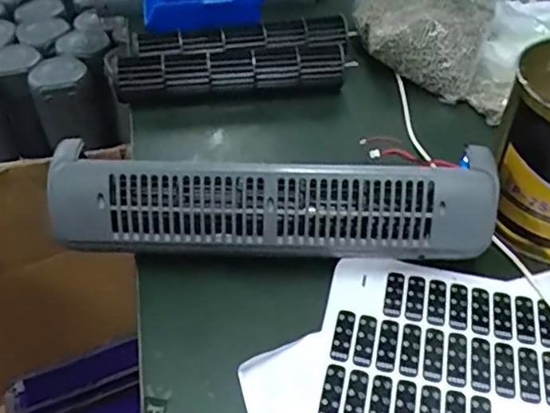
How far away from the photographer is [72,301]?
38.95 inches

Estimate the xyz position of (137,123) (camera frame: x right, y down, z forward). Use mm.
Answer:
(-126, -76, 534)

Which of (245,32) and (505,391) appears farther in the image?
(245,32)

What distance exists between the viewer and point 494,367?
14.65 inches

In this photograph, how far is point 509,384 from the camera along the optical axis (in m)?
0.363

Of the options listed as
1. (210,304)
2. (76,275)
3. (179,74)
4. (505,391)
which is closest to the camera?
(505,391)

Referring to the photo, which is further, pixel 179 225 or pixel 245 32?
pixel 245 32

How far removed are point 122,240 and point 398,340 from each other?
20.2 centimetres

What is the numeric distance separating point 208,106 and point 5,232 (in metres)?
0.444

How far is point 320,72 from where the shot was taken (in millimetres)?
575

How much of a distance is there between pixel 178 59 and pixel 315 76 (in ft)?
0.442

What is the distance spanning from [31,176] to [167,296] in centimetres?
42.3

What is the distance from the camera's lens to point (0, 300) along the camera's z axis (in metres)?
0.890

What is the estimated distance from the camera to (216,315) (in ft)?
1.291

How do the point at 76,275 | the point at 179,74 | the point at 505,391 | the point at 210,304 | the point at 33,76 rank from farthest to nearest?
1. the point at 76,275
2. the point at 33,76
3. the point at 179,74
4. the point at 210,304
5. the point at 505,391

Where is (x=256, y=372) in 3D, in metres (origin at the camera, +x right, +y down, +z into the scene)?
(-0.012, 0.105, 0.368)

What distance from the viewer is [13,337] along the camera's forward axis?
995mm

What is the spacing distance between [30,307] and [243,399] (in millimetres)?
702

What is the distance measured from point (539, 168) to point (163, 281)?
0.894ft

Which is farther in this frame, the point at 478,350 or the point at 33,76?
the point at 33,76

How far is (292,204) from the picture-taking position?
1.309 ft

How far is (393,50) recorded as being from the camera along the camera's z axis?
583 millimetres

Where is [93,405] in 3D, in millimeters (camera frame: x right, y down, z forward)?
(-301, 330, 964)
